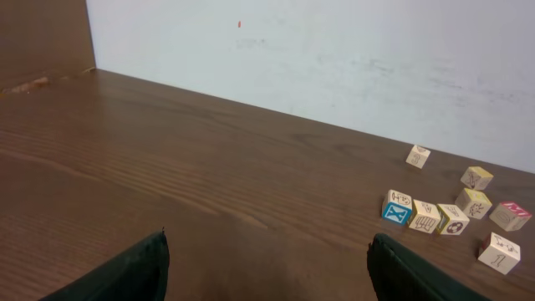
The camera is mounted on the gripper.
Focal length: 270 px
forward reach from the jaw tips to the blue-lettered block @ 396,204 ... 22 cm
TCP lateral offset to the blue-lettered block @ 396,204 ... right by 17 cm
